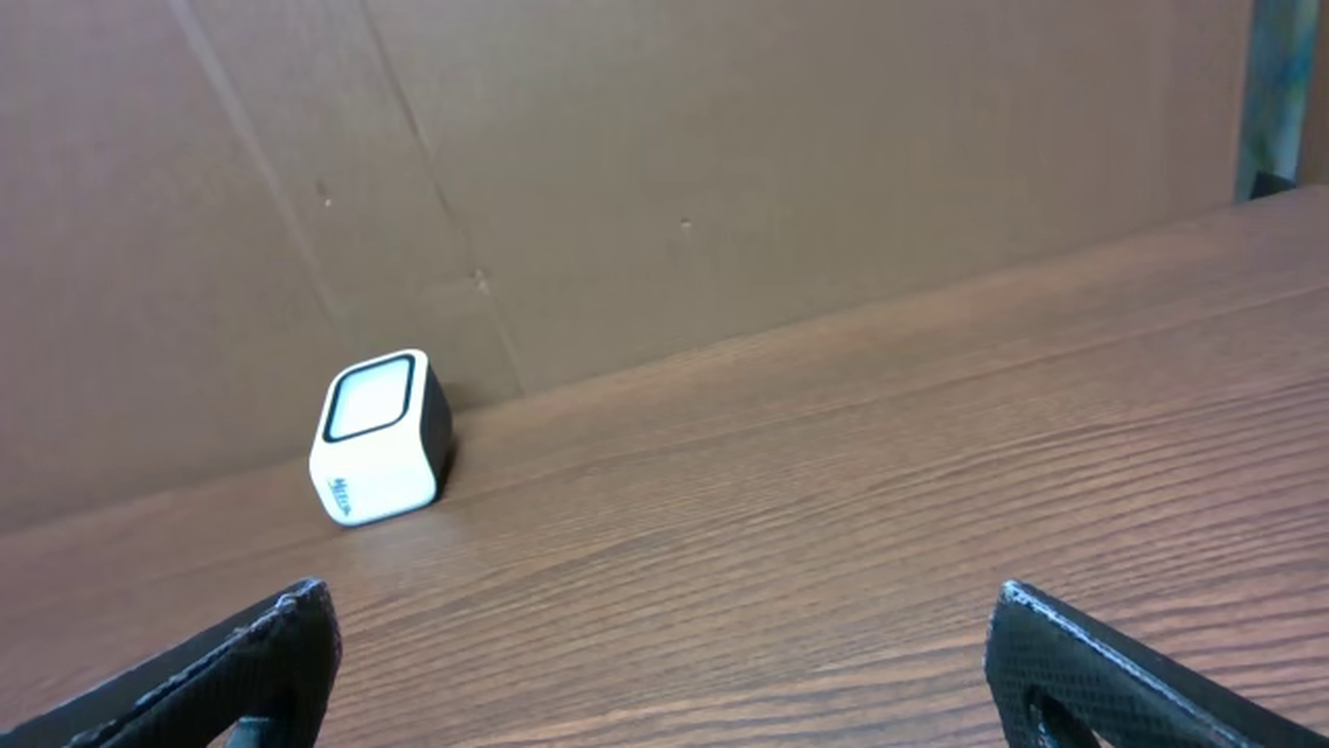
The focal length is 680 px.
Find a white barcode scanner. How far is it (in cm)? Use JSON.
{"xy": [381, 458], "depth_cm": 50.4}
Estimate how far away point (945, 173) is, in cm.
58.4
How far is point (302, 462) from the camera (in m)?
0.669
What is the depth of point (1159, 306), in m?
0.476
